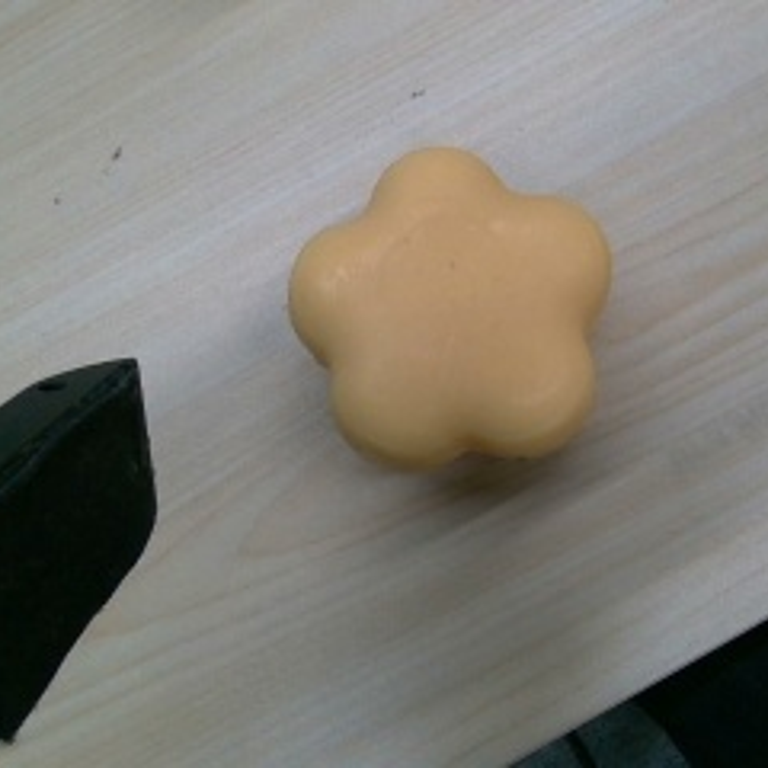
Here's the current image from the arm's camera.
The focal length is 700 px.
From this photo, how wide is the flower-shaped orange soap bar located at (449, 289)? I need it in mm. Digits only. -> 59
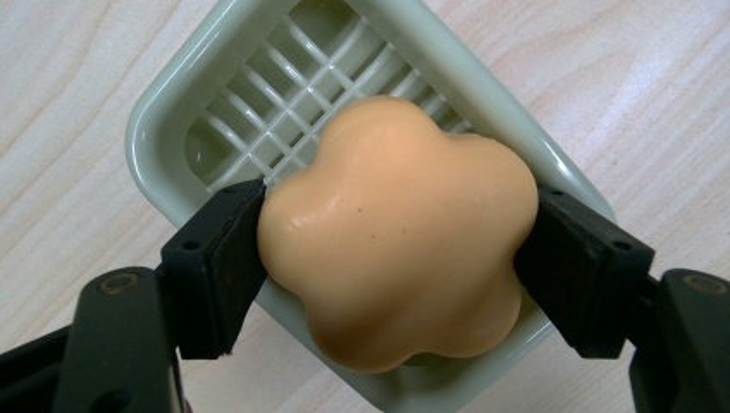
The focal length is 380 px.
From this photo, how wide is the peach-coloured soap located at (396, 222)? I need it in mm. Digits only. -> 57
